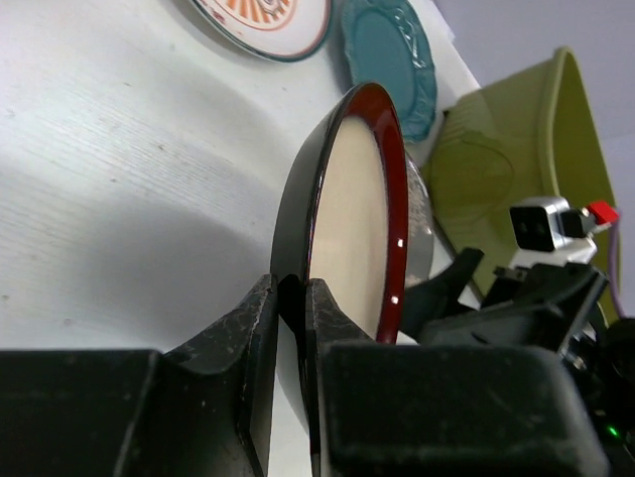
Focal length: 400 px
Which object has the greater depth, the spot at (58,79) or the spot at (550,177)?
The spot at (550,177) is deeper.

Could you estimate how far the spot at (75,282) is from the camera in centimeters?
Close to 23.5 cm.

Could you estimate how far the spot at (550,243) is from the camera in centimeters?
It's roughly 31.4 cm from the lens.

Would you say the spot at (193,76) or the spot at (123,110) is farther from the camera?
The spot at (193,76) is deeper.

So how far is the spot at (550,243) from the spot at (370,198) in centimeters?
16.0 cm

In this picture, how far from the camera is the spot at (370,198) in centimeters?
26.5 cm, roughly.

